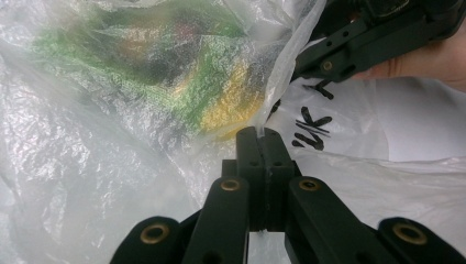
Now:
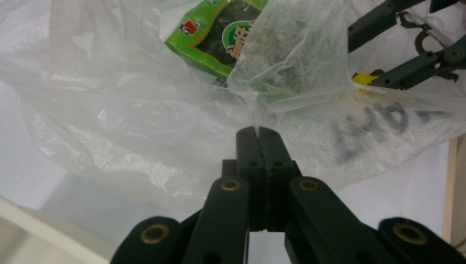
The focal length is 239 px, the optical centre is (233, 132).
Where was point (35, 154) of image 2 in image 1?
out of view
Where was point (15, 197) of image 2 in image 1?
out of view
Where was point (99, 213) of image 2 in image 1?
out of view
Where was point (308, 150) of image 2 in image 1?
hidden
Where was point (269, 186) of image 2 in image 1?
on the gripper
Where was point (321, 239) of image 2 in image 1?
on the gripper
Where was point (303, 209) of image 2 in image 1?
on the gripper
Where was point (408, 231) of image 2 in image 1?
on the gripper
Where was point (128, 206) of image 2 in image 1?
out of view
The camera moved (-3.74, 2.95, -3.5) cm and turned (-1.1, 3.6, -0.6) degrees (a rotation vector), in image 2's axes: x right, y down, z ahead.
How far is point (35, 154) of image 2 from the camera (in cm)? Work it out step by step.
Same point in image 1: out of view, so can't triangulate
Depth ≈ 17.4 cm
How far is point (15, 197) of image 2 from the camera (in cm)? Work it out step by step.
Same point in image 1: out of view, so can't triangulate
Depth ≈ 16.3 cm
